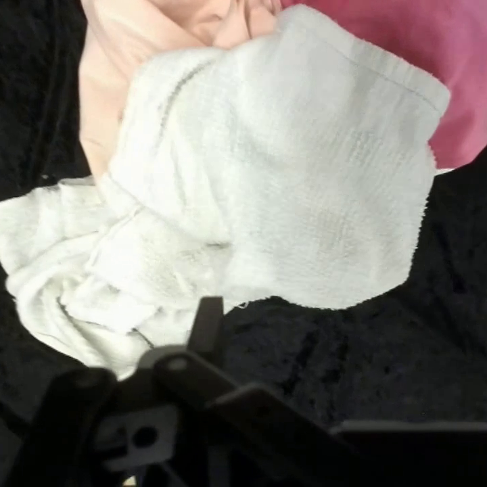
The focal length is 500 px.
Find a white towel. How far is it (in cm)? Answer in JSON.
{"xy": [264, 187], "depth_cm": 31.6}
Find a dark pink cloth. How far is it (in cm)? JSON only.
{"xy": [453, 36], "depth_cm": 30.0}
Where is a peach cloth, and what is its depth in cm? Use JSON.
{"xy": [137, 28], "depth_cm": 34.0}
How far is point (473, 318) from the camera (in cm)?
43.8
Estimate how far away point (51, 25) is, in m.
0.390
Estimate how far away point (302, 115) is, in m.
0.302
